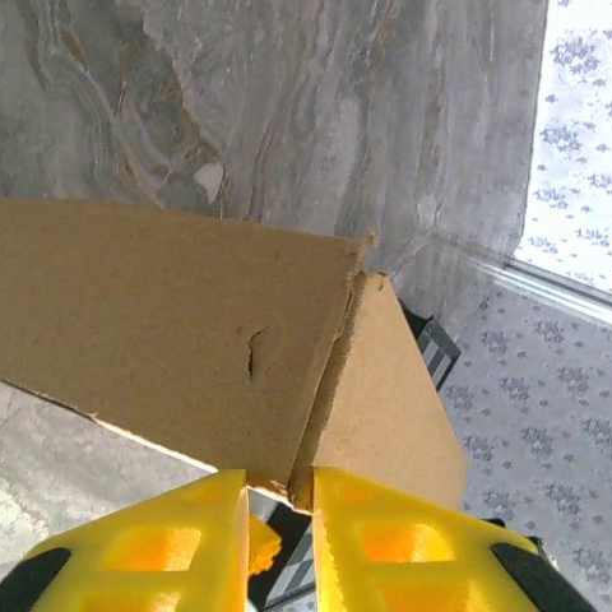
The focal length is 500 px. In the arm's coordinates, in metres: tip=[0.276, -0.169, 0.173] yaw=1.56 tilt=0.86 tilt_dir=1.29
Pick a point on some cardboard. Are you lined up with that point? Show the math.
Cardboard: pixel (230, 343)
Spot straight below the gripper: (276, 495)
Gap right in the picture ≈ 0.012 m, after correcting for the viewing angle (in raw pixels, the point is left of the landing spot)
Gap up in the picture ≈ 0.017 m
Picture right, in the arm's axes = (cos(yaw), sin(yaw)) = (cos(1.56), sin(1.56)) = (0.011, 1.000)
Picture up, in the arm's axes = (-sin(yaw), cos(yaw)) = (-1.000, 0.011)
Move = gap right · picture right + gap up · picture up = 0.012 · (0.011, 1.000) + 0.017 · (-1.000, 0.011) = (-0.017, 0.012) m
New position = tip + move = (0.276, -0.169) + (-0.017, 0.012) = (0.259, -0.157) m
Distance to move = √((-0.017)² + 0.012²) = 0.021 m
Lined up (within 0.02 m)? 0.021 ≥ 0.02, so no
